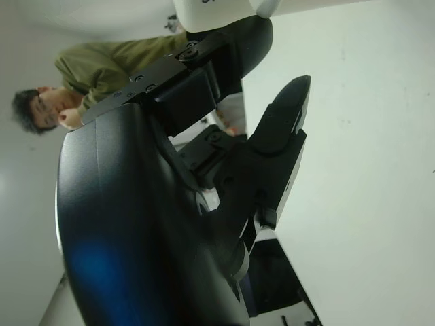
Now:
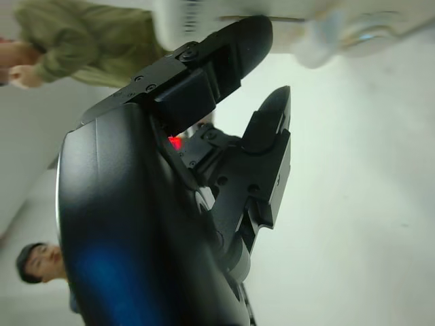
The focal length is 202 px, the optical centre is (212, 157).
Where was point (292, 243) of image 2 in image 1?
[366, 242]
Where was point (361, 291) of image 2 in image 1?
out of view
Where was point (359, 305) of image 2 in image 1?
out of view
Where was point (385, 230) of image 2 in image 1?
out of view
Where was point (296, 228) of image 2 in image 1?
[369, 222]
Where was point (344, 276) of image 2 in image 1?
out of view
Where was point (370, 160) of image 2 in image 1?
out of view
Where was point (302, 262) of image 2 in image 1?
[385, 263]
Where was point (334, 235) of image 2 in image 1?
[426, 221]
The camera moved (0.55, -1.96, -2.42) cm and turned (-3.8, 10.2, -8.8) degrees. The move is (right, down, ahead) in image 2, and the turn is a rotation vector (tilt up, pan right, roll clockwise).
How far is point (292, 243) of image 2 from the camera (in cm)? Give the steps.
In image 1: (366, 242)
Lens distortion: small
Corrected for the turn = (366, 242) rotated by (3.8, -10.2, 8.8) degrees = (301, 236)
Disparity in x = 301 - 292 = 9 px, too small to triangulate
Estimated depth ≈ 31.6 cm
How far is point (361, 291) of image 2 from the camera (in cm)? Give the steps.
In image 1: out of view, so can't triangulate
Estimated depth ≈ 19.3 cm
